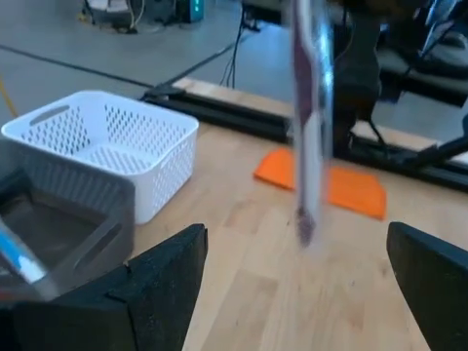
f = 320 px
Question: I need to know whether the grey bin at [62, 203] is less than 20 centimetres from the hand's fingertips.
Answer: No.

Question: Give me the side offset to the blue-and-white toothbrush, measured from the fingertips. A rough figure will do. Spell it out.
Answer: Left by twenty-four centimetres.

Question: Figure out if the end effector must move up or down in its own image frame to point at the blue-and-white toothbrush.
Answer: Down.

